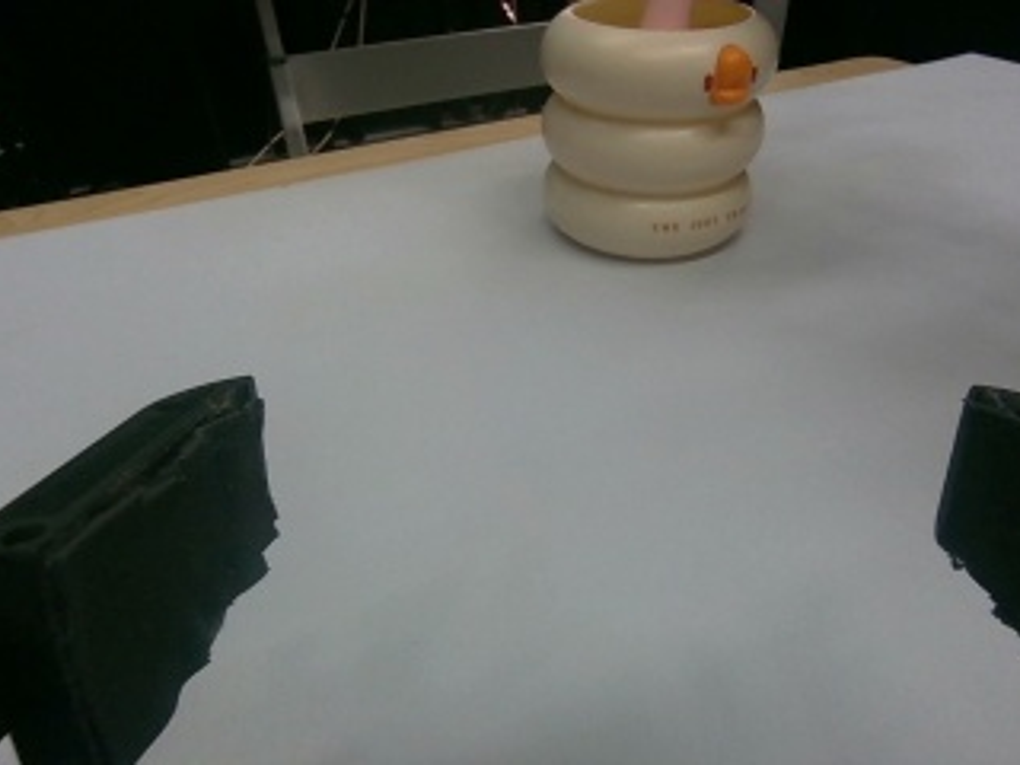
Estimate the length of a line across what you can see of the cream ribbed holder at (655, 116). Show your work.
Physical size ~ 9.7 cm
Edges: (543, 129), (763, 129)
Size in pixels = 763 - 543 = 220 px
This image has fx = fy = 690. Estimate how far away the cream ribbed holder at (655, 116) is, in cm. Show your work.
Depth = focal length * physical size / size in pixels = 690 * 9.7 / 220 = 30.4 cm
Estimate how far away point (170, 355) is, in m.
0.28
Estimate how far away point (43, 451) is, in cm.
23.3
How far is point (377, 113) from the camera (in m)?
1.83
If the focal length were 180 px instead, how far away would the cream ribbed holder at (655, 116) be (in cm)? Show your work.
Depth = focal length * physical size / size in pixels = 180 * 9.7 / 220 = 7.9 cm
